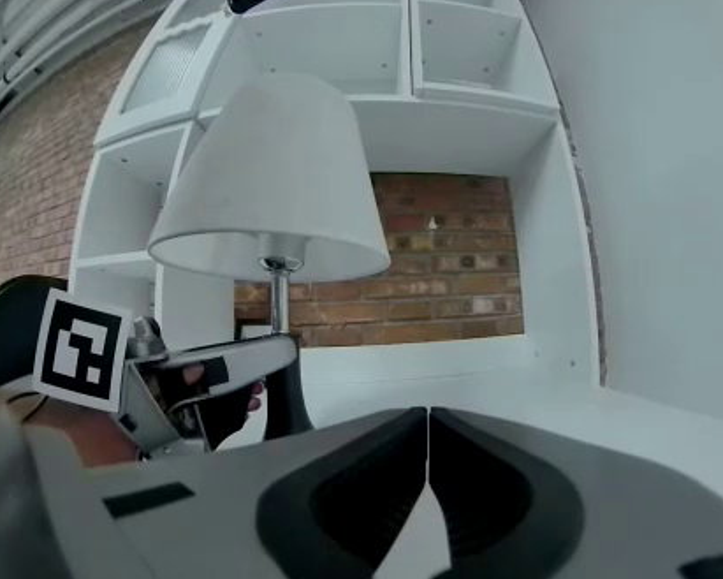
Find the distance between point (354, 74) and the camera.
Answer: 64.3cm.
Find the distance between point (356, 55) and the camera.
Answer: 57.6cm.
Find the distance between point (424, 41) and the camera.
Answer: 50.6cm.
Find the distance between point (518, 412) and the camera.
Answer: 29.6cm.
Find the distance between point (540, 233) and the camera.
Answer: 46.3cm.
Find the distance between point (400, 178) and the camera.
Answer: 68.7cm.
